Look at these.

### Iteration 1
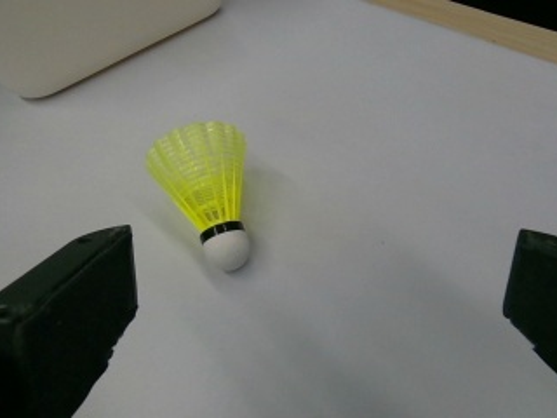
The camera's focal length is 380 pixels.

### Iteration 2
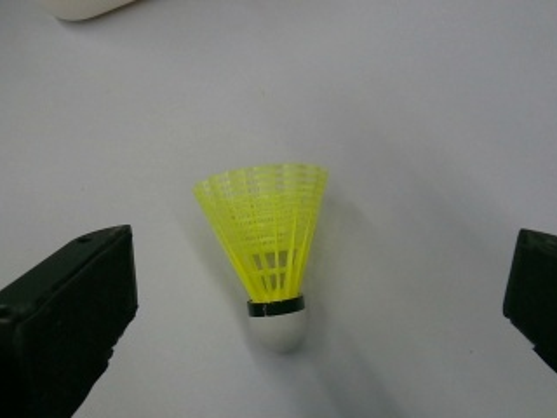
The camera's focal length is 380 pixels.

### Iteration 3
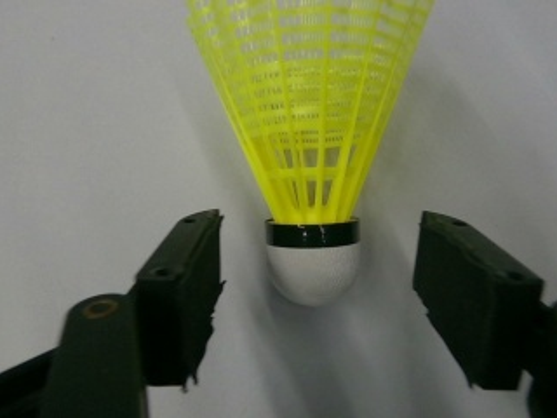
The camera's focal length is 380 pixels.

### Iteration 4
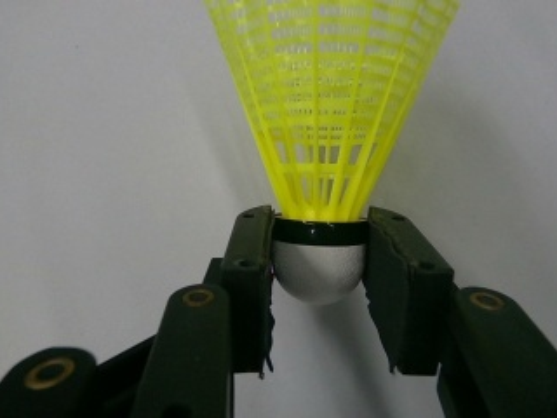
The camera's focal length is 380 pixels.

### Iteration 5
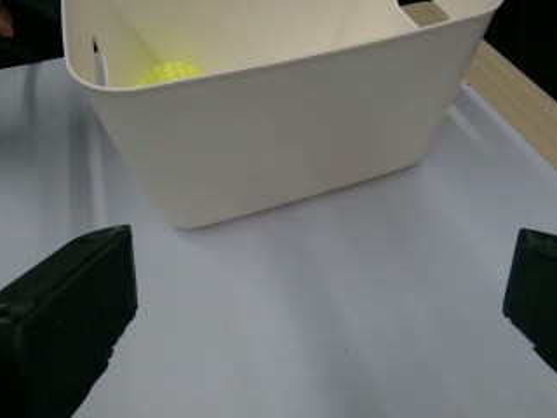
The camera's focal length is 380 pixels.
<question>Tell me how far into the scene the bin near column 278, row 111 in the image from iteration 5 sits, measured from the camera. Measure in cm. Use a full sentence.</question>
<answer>From where the picture was taken, the bin near column 278, row 111 in the image from iteration 5 is about 22.1 cm away.</answer>
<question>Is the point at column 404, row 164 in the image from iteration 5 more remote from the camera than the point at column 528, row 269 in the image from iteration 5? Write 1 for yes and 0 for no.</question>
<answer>1</answer>
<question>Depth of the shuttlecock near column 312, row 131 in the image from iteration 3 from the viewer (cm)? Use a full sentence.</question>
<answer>The depth of the shuttlecock near column 312, row 131 in the image from iteration 3 is 8.9 cm.</answer>
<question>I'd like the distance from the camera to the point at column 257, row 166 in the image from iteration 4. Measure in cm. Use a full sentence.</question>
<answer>The point at column 257, row 166 in the image from iteration 4 lies at roughly 14.2 cm from the camera.</answer>
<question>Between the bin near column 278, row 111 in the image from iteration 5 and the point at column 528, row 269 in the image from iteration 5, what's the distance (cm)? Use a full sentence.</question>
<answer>Measured point to point, the bin near column 278, row 111 in the image from iteration 5 and the point at column 528, row 269 in the image from iteration 5 are 16.7 cm apart.</answer>
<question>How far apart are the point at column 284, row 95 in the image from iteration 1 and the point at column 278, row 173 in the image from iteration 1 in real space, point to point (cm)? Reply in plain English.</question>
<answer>Straight-line distance, the point at column 284, row 95 in the image from iteration 1 to the point at column 278, row 173 in the image from iteration 1: 9.1 cm.</answer>
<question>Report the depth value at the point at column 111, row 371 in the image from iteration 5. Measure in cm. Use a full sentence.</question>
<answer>The camera sees the point at column 111, row 371 in the image from iteration 5 at a depth of 24.8 cm.</answer>
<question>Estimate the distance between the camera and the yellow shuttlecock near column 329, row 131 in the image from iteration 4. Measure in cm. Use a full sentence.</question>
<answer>The camera sees the yellow shuttlecock near column 329, row 131 in the image from iteration 4 at a depth of 7.4 cm.</answer>
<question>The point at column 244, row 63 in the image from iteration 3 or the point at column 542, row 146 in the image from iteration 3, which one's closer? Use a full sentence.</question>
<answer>Of the point at column 542, row 146 in the image from iteration 3 and the point at column 244, row 63 in the image from iteration 3, nearest the camera position is the point at column 244, row 63 in the image from iteration 3.</answer>
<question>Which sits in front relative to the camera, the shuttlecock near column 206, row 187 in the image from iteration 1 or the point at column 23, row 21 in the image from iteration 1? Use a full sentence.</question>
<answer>Of the point at column 23, row 21 in the image from iteration 1 and the shuttlecock near column 206, row 187 in the image from iteration 1, the one nearer the lens is the shuttlecock near column 206, row 187 in the image from iteration 1.</answer>
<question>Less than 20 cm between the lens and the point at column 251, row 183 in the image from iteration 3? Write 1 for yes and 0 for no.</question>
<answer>1</answer>
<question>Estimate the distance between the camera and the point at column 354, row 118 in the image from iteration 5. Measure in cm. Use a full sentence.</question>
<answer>Measured from the camera, the point at column 354, row 118 in the image from iteration 5 is 24.9 cm away.</answer>
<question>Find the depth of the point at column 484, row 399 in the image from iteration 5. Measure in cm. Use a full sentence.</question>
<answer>The distance between the lens and the point at column 484, row 399 in the image from iteration 5 is 23.2 cm.</answer>
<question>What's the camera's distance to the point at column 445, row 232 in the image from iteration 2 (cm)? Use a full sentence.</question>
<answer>Along the camera's viewing axis, the point at column 445, row 232 in the image from iteration 2 is 19.8 cm out.</answer>
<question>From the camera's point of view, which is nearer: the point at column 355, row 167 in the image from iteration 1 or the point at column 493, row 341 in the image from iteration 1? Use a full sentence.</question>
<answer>Weighing the point at column 355, row 167 in the image from iteration 1 against the point at column 493, row 341 in the image from iteration 1 for camera distance, the nearer is the point at column 493, row 341 in the image from iteration 1.</answer>
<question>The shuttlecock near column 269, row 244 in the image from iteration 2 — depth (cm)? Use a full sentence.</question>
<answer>The estimated depth of the shuttlecock near column 269, row 244 in the image from iteration 2 from the camera is 16.2 cm.</answer>
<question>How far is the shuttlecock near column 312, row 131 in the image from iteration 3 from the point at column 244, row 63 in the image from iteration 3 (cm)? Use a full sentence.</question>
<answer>The direct distance between the shuttlecock near column 312, row 131 in the image from iteration 3 and the point at column 244, row 63 in the image from iteration 3 works out to 2.2 cm.</answer>
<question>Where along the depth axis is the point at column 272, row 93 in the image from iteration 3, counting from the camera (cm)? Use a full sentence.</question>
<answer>The camera sees the point at column 272, row 93 in the image from iteration 3 at a depth of 8.7 cm.</answer>
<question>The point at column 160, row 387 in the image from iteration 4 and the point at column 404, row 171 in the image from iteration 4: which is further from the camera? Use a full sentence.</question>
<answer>Of the pair the point at column 160, row 387 in the image from iteration 4 and the point at column 404, row 171 in the image from iteration 4, the one farther out is the point at column 404, row 171 in the image from iteration 4.</answer>
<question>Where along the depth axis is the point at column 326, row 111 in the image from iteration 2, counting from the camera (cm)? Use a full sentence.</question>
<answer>The point at column 326, row 111 in the image from iteration 2 is at a depth of 23.7 cm.</answer>
